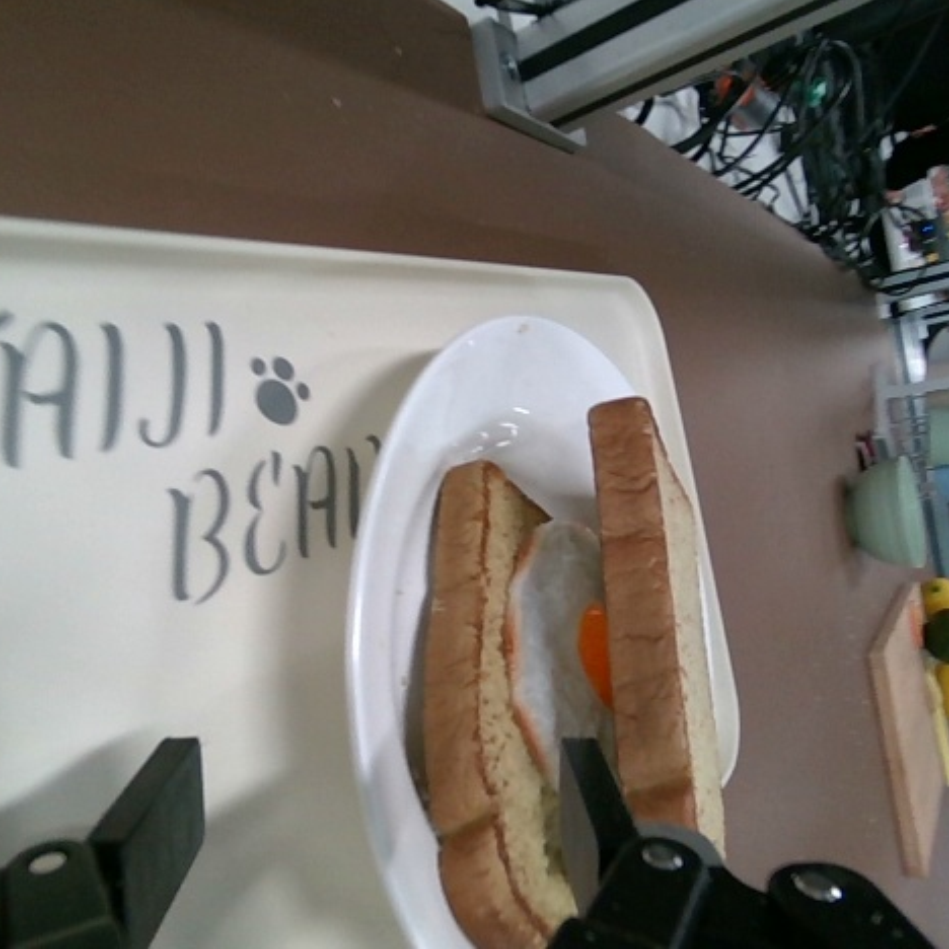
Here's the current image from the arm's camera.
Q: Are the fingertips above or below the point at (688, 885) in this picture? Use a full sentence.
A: The fingertips appear above the point at (688, 885) in the picture.
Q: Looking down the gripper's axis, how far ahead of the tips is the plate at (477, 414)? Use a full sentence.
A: Counting only the direction the gripper points, the plate at (477, 414) is ahead of the jaw tips by 10.1 centimeters.
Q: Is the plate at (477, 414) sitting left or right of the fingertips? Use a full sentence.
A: The plate at (477, 414) lies to the gripper's right.
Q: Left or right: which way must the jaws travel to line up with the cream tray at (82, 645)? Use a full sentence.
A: Horizontally, the cream tray at (82, 645) is offset from the gripper to the left.
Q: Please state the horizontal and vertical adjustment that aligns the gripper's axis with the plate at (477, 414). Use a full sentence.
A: To line the gripper up with the plate at (477, 414) in its own frame, it should move 2.6 centimeters right and 7.2 centimeters up.
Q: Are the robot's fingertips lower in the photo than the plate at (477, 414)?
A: Yes.
